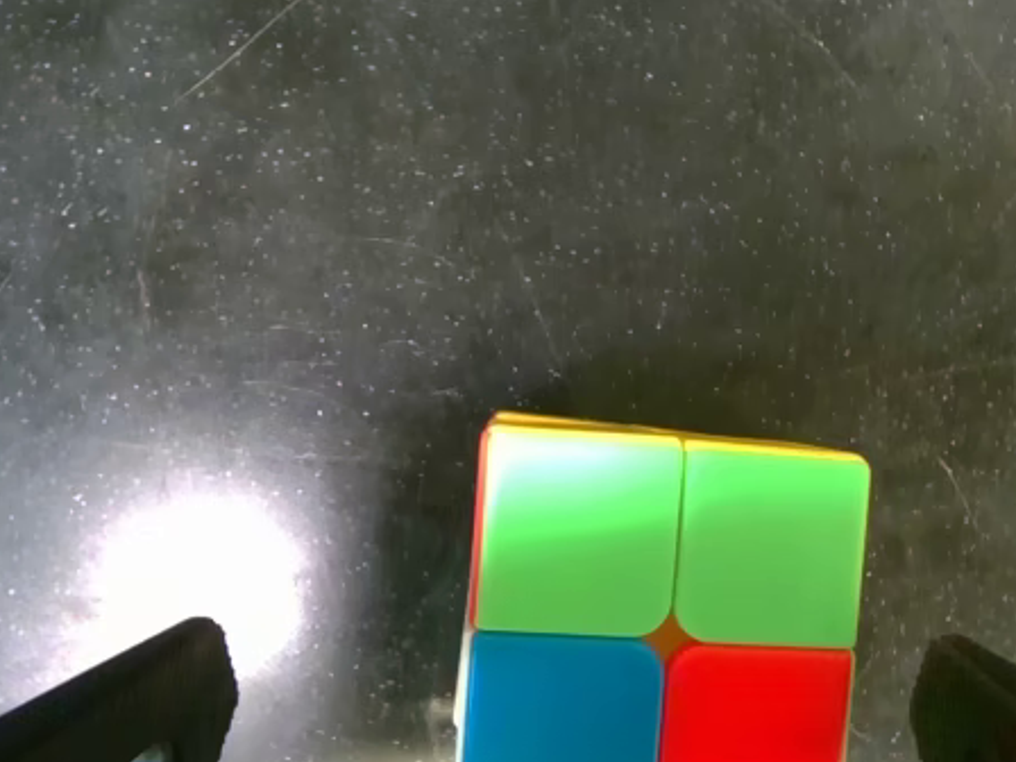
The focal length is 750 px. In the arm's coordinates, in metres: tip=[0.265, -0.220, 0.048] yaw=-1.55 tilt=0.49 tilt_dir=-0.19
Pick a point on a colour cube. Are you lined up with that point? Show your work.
Colour cube: pixel (672, 599)
Going straight down, the gripper lands at: (576, 641)
Error right in the image ≈ 0.011 m
Error up in the image ≈ 0.008 m
Image right, in the arm's axes = (cos(yaw), sin(yaw)) = (cos(-1.55), sin(-1.55)) = (0.021, -1.000)
Image up, in the arm's axes = (-sin(yaw), cos(yaw)) = (1.000, 0.021)
Move = error right × image right + error up × image up = 0.011 × (0.021, -1.000) + 0.008 × (1.000, 0.021) = (0.008, -0.011) m
New position = tip + move = (0.265, -0.220) + (0.008, -0.011) = (0.273, -0.231) m
Distance to move = √(0.008² + (-0.011)²) = 0.014 m
Lined up (within 0.02 m)? 0.014 < 0.02, so yes
